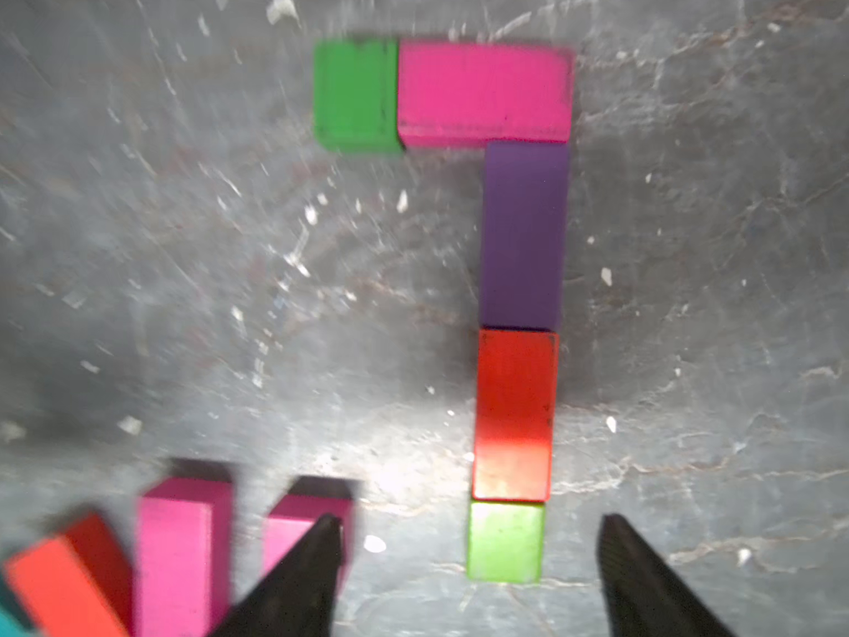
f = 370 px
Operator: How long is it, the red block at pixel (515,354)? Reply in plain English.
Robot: It's 6 centimetres long.
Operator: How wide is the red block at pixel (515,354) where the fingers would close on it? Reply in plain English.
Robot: That'd be about 3 centimetres.
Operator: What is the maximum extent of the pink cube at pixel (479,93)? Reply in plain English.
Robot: Looks like 6 centimetres.
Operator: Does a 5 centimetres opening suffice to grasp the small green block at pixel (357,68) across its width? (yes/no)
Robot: Yes.
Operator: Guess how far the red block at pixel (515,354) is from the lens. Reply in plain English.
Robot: Around 14 centimetres.
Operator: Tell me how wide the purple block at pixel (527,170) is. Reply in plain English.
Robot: 3 centimetres or so.
